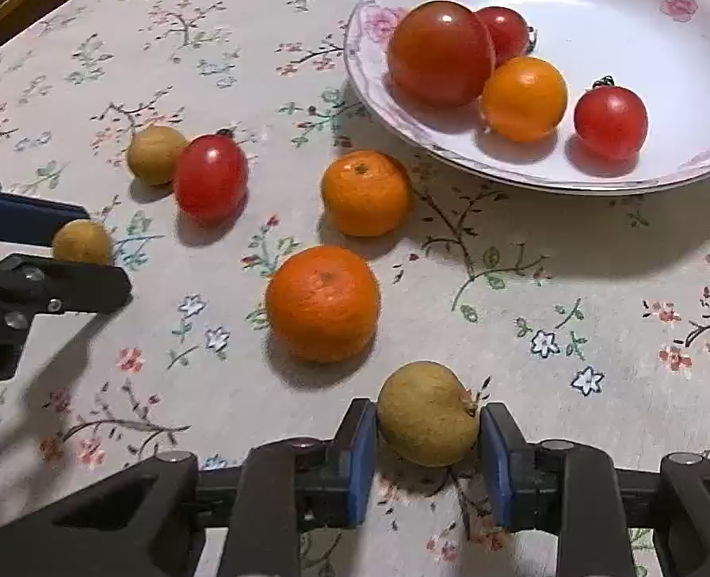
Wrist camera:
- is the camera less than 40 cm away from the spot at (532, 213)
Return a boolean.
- True
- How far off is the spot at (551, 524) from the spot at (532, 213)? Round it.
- Around 14 cm.
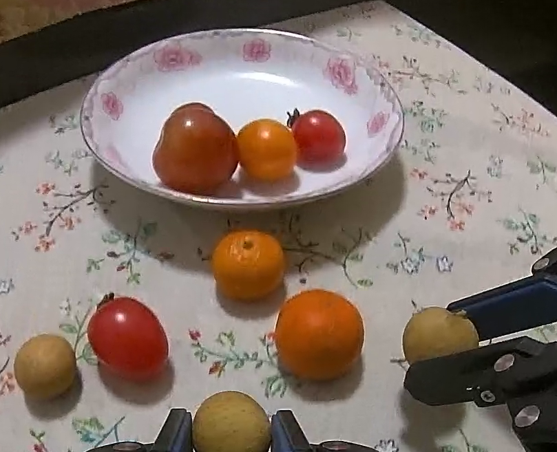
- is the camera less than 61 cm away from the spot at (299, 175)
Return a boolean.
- True
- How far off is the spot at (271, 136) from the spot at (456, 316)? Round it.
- Around 13 cm.
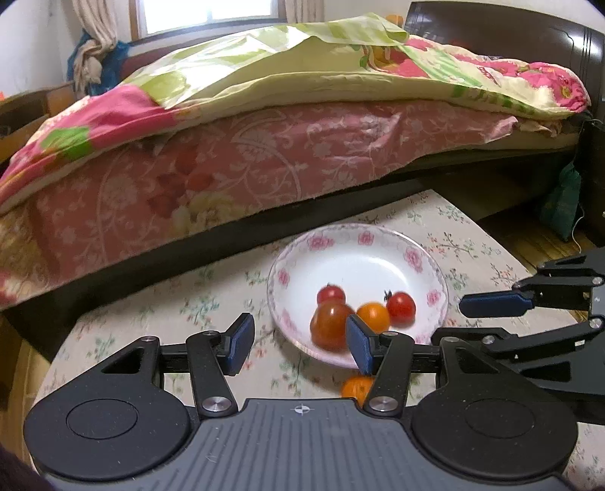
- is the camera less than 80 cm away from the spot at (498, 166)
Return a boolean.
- True
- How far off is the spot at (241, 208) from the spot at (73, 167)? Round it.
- Around 21 cm.
